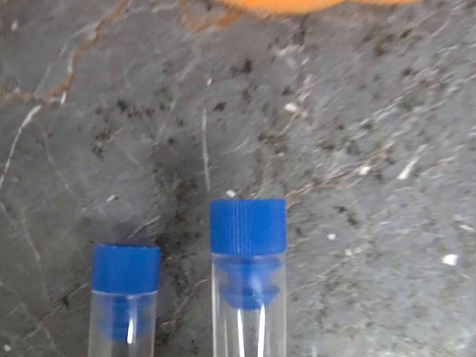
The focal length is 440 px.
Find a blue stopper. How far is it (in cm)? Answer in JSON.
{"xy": [126, 264], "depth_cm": 10.4}
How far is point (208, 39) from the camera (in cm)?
11.7
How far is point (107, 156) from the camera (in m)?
0.11
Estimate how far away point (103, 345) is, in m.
0.11
